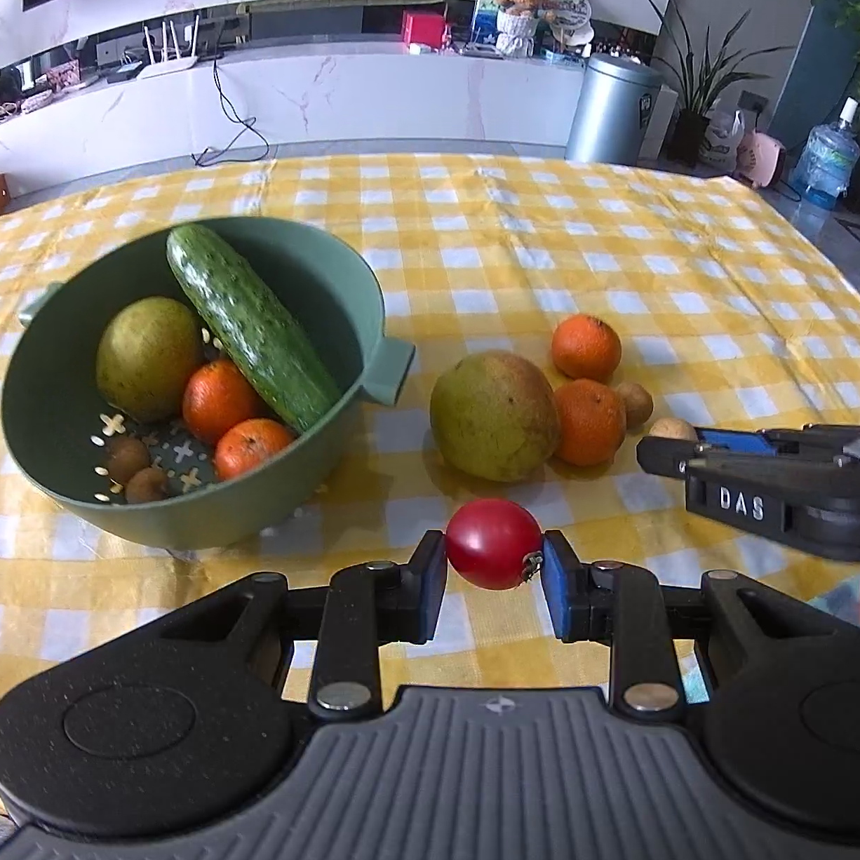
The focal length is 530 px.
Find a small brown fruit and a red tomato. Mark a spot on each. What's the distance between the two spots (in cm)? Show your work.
Small brown fruit: pixel (638, 402), depth ≈ 30.3 cm
Red tomato: pixel (494, 541), depth ≈ 14.6 cm
Offset across the image ≈ 9.5 cm
Depth offset = 30.3 - 14.6 = 15.7 cm
Straight-line distance = sqrt(offset across the image^2 + depth offset^2) = sqrt(9.5^2 + 15.7^2) = 18.4 cm
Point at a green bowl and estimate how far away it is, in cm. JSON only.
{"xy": [58, 424], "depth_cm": 20.2}
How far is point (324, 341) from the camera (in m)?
0.288
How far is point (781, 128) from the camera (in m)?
2.037
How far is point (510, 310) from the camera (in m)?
0.370
